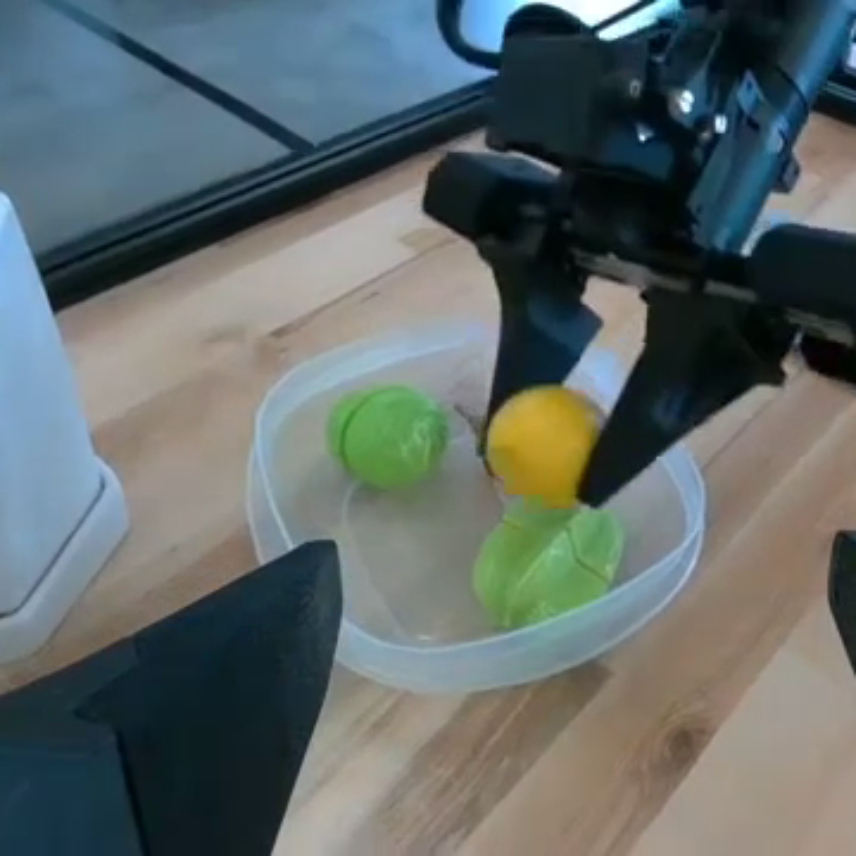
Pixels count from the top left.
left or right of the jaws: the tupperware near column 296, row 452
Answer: Left
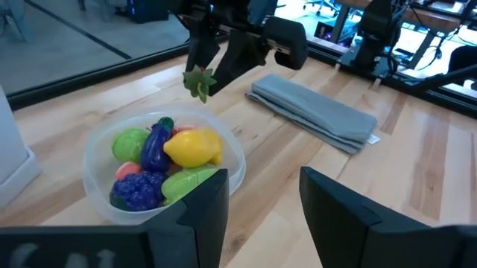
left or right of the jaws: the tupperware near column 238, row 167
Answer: Left
